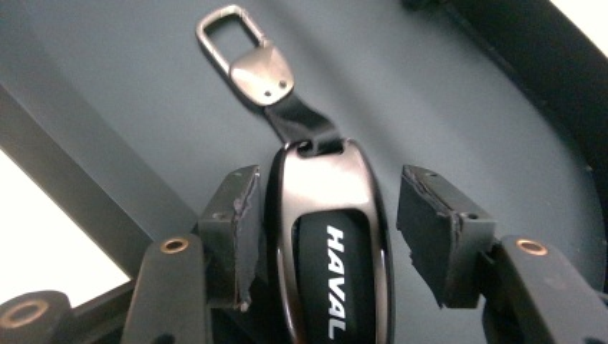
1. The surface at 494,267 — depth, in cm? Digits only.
6.4
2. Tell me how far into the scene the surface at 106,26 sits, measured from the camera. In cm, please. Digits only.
11.5
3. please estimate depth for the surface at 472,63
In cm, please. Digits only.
13.0
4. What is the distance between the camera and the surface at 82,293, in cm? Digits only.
10.5
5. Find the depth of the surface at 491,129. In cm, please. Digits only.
12.8
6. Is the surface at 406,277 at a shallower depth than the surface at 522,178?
yes
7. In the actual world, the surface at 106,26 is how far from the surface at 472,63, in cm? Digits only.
14.5
